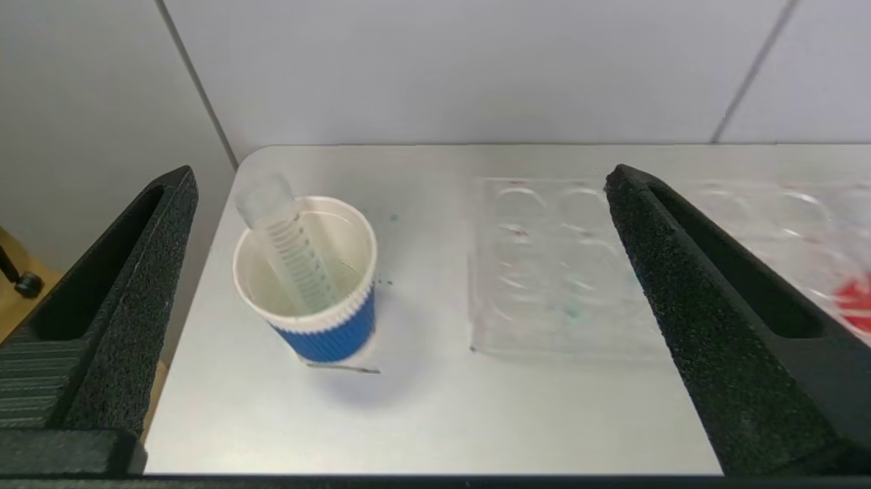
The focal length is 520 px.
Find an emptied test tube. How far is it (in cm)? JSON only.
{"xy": [266, 206], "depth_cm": 32.4}
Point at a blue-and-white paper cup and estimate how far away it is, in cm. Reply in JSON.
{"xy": [327, 334], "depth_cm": 28.7}
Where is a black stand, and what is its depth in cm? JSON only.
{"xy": [26, 282], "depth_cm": 144.3}
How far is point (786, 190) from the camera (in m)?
0.36
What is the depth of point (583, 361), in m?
0.32
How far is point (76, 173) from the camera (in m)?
0.58
